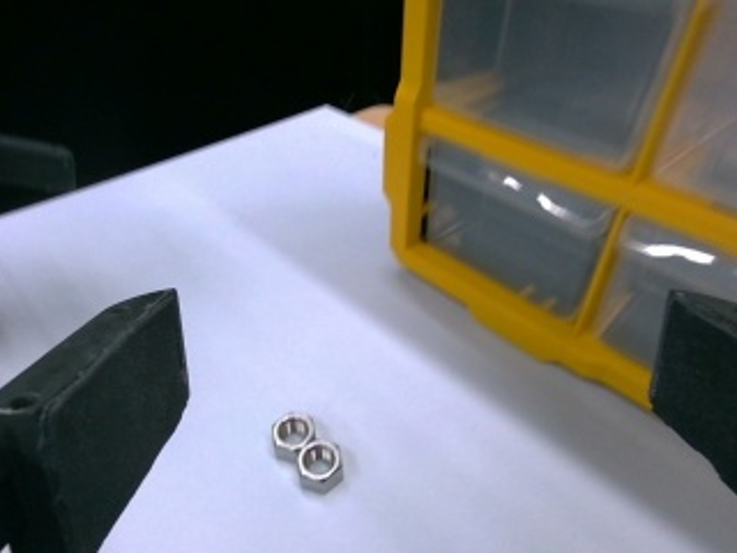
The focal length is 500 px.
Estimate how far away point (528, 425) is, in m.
0.262
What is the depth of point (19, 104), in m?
1.033
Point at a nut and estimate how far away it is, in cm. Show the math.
Position in the image: (321, 459)
Edge pixels: (320, 441), (320, 491)
Apparent span = 491 - 441 = 50 px
True span ≈ 2.3 cm
Distance = focal length · true span / apparent span = 500 · 2.3 / 50 = 23.0 cm
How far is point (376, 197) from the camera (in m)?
0.440
